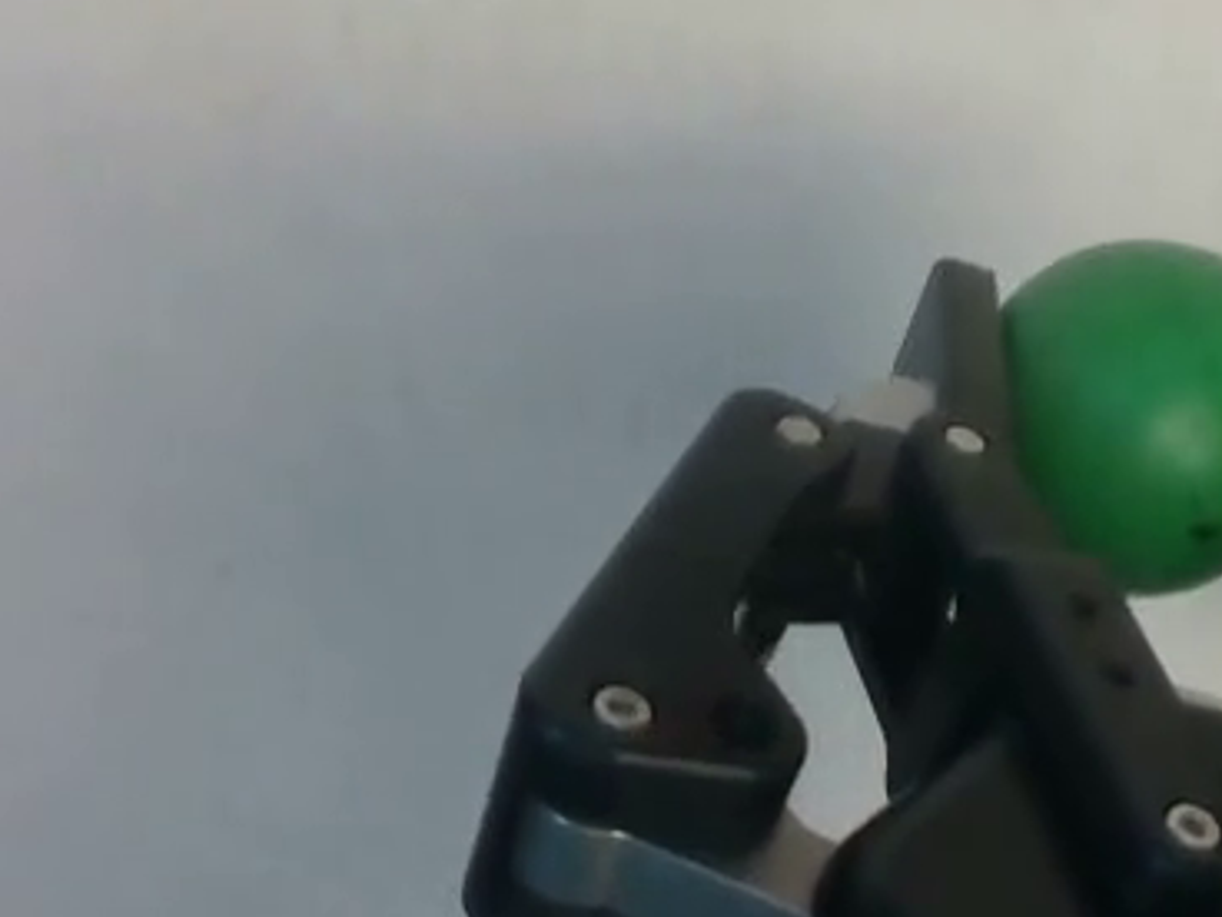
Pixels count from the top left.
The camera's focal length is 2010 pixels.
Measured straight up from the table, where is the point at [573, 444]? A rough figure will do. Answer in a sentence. Its height is 0 cm.
